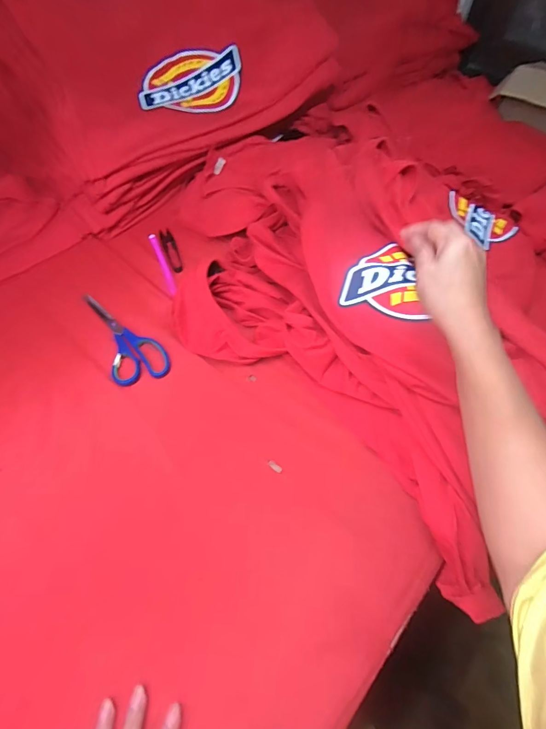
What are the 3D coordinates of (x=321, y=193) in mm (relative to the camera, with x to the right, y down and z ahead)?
(70, -247, 529)

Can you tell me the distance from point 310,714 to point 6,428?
1.550 feet

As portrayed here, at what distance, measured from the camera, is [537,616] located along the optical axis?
0.776 feet

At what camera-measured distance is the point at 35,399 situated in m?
0.494

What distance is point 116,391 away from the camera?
495 mm

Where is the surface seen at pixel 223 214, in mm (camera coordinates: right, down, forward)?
(-87, -261, 634)

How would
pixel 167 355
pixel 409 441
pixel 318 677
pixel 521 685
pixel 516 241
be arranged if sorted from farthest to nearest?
pixel 516 241 → pixel 167 355 → pixel 409 441 → pixel 318 677 → pixel 521 685

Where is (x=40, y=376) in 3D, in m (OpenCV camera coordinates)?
(-0.322, 0.017, 0.506)

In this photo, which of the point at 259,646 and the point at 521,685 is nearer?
the point at 521,685

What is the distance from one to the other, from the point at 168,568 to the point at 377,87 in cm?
105.9

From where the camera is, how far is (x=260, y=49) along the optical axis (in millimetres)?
684

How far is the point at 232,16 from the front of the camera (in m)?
0.692

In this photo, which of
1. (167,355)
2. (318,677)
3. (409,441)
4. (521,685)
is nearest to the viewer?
(521,685)

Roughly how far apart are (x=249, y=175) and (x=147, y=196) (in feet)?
0.592

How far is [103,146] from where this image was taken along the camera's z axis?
0.507 m

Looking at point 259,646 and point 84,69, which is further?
point 84,69

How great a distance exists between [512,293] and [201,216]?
510 millimetres

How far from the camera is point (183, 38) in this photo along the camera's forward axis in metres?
0.668

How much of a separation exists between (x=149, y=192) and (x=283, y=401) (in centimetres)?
40.9

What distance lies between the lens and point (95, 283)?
568 mm

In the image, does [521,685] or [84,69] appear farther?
[84,69]

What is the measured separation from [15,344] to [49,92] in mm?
354

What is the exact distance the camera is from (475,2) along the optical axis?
0.878m
